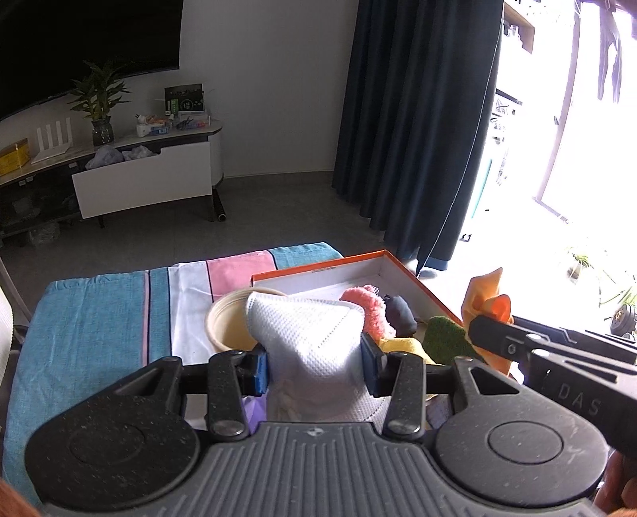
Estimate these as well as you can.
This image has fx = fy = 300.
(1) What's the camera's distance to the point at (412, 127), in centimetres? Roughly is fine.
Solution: 98 cm
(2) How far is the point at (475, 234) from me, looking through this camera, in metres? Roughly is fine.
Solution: 1.50 m
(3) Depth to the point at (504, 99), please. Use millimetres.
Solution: 1283 mm
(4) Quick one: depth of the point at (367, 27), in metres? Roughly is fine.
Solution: 1.07 m
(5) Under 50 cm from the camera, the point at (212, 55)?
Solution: no
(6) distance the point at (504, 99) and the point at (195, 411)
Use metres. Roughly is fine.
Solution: 1.98 m
